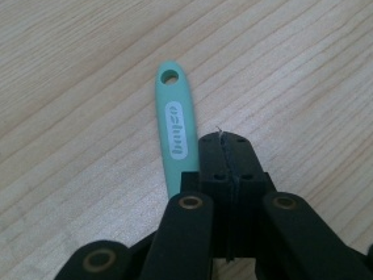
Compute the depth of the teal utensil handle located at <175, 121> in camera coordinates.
11.7 centimeters
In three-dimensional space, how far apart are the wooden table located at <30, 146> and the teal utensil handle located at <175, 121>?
6.6 centimeters
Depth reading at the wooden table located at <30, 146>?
12.7 centimeters
